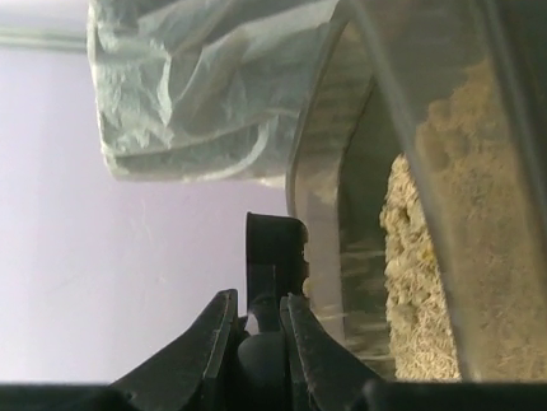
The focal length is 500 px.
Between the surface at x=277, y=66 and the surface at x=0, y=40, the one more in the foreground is the surface at x=277, y=66.
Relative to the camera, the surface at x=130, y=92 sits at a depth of 397 millimetres.
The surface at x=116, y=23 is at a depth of 384 millimetres.
